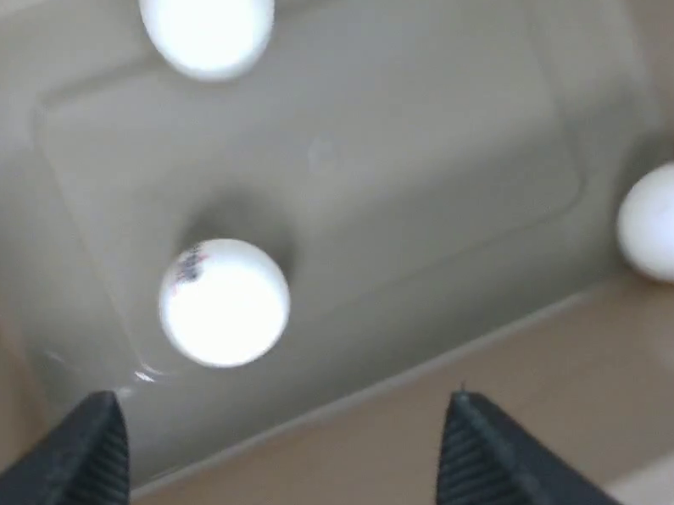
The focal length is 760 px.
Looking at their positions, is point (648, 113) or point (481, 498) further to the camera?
point (648, 113)

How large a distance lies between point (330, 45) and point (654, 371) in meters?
0.15

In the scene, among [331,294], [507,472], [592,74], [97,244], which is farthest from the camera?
[592,74]

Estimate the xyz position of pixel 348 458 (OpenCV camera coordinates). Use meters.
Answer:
(0.003, 0.067, 0.249)

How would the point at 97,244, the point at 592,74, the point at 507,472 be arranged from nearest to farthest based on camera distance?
the point at 507,472 → the point at 97,244 → the point at 592,74

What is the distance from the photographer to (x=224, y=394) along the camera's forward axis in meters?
0.27

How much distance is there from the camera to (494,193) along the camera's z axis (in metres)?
0.29

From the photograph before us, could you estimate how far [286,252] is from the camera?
0.27 m

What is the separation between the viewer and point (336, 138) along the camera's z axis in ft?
0.89

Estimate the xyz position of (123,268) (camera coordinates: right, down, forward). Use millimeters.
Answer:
(-73, 5, 256)

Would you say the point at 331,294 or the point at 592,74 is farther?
the point at 592,74

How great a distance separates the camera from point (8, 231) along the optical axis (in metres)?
0.25

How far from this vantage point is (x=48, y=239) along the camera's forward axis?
0.25 meters

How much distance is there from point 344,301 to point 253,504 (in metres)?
0.08

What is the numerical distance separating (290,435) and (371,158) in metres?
0.10

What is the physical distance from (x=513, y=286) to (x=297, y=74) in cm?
11.1

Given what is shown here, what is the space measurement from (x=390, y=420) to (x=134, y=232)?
10.8 centimetres

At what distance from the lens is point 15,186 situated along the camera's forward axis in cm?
24.6

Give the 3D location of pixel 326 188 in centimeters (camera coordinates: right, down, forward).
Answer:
(-0.4, -2.3, 27.2)

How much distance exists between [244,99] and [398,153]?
58 mm

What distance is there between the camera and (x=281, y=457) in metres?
0.26

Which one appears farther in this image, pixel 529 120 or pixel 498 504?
pixel 529 120

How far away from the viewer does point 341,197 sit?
27.3cm
